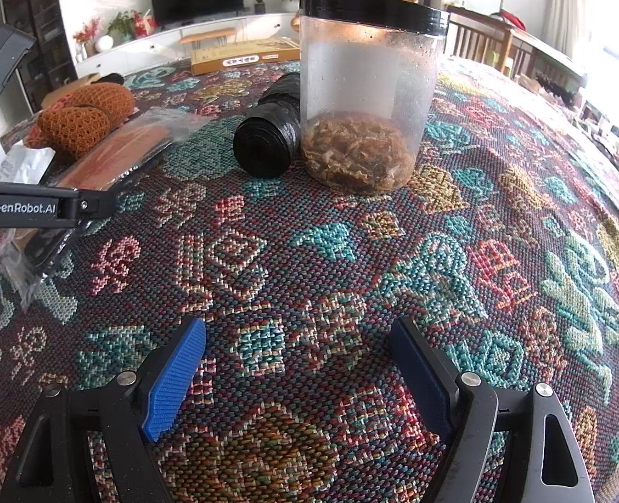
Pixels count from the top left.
Out of the point at (229,240) and the cloudy plastic jar seen at (367,93), the one further from the camera is the point at (229,240).
The camera sees the point at (230,107) at a depth of 26cm.
Measured in 3D, the distance from the cloudy plastic jar seen at (367,93) to the point at (368,198) is 7cm.
The distance between the camera and the point at (170,395) comes out to 7cm.
The 3D distance between the point at (229,240) and the point at (170,395) comes to 10cm.
Relative to the camera, the point at (454,61) sits at a depth of 49cm.
In this photo, of the point at (137,459) and the point at (368,198), the one closer to the camera is the point at (137,459).
